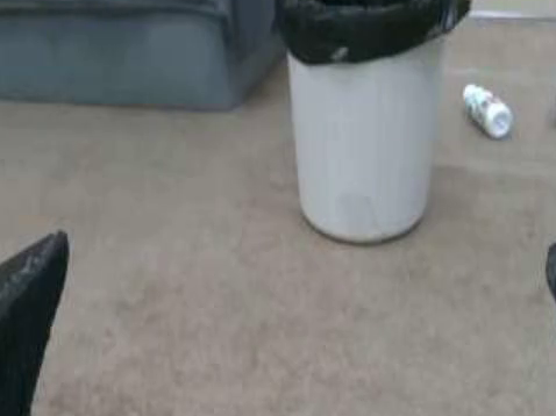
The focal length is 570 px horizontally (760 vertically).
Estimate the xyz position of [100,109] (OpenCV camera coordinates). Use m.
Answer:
(-0.427, -0.175, 1.365)

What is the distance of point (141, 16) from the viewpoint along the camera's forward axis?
1.278m

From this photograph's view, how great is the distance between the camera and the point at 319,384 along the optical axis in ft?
2.102

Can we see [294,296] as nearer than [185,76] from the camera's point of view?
Yes

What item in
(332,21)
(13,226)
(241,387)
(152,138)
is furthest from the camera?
(152,138)

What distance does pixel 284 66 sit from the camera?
1516 mm

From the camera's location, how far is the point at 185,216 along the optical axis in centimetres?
95.0

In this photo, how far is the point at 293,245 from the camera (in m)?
0.864

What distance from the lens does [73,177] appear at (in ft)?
3.596

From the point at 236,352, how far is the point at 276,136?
54.7 cm

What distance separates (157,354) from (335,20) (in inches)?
15.09

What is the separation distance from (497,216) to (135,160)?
0.663 metres

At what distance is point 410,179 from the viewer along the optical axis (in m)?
0.833

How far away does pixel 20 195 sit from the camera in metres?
1.045

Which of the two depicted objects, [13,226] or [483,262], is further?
[13,226]

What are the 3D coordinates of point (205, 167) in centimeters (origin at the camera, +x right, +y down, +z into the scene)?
(-14.0, -5.5, 109.0)

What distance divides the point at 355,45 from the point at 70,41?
862 millimetres

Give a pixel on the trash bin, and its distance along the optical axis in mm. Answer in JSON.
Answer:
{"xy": [368, 134], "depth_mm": 793}
